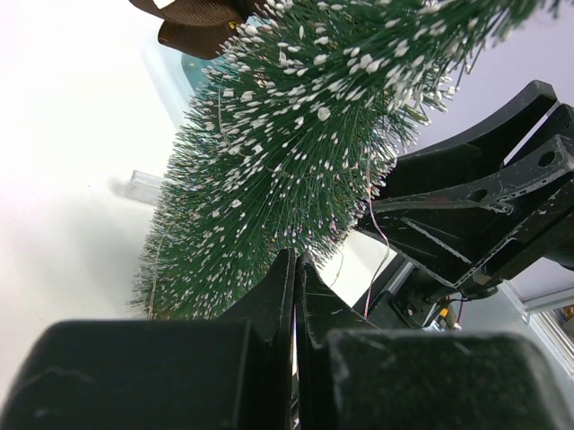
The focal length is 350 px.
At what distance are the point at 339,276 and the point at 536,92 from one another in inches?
15.58

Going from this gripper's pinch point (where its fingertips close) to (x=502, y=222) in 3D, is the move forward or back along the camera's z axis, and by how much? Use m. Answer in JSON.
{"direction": "forward", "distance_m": 0.035}

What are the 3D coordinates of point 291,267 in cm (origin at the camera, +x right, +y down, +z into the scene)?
(0.0, 1.8, 12.1)

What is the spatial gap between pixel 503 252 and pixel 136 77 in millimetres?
501

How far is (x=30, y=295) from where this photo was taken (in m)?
0.309

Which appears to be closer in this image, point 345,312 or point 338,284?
point 345,312

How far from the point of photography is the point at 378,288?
586 millimetres

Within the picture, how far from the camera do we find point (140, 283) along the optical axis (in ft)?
1.204

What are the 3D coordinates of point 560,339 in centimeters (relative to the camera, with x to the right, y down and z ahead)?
(67.7, 31.4, 87.3)

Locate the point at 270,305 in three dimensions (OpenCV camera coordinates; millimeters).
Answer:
(-5, 22, 87)

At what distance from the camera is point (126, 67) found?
491 mm

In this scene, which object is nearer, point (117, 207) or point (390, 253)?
point (117, 207)

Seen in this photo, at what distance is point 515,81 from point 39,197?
813 mm

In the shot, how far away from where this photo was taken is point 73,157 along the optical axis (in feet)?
1.277

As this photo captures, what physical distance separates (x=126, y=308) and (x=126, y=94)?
0.290 metres

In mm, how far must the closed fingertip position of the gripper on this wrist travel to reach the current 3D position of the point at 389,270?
511

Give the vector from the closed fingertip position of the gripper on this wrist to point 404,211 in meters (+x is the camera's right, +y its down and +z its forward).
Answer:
(0.066, -0.021, 0.057)

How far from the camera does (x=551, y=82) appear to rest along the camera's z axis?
65.2 centimetres

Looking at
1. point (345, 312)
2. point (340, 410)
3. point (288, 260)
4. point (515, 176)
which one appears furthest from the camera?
point (515, 176)

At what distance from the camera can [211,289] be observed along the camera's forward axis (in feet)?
0.643

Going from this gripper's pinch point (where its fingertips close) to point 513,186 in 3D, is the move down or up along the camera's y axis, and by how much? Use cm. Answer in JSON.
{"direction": "up", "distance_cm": 3.3}

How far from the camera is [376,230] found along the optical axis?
22.0cm

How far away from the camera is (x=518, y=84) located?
0.684m

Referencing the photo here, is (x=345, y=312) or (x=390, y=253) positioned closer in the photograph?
(x=345, y=312)

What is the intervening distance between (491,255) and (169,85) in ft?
1.620

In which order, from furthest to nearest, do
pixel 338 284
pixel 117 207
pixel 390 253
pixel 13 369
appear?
pixel 390 253
pixel 338 284
pixel 117 207
pixel 13 369

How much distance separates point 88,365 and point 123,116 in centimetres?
48.6
